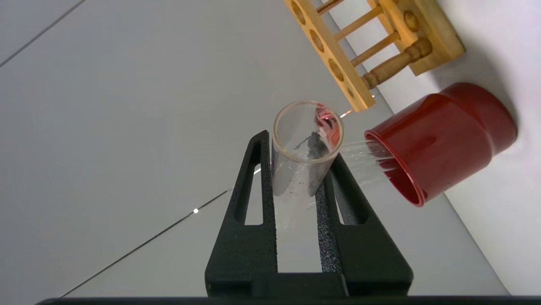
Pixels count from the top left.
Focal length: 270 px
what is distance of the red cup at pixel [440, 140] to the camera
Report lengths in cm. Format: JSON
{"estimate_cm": 21.3}
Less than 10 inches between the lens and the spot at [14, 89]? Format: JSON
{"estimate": false}
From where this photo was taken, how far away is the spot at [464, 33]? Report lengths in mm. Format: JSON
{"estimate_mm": 203}
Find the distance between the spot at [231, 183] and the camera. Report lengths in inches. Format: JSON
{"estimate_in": 18.2}
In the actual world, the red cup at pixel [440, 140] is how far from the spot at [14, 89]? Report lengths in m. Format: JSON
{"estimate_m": 0.640}
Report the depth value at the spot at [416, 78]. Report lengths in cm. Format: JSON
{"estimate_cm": 30.8}
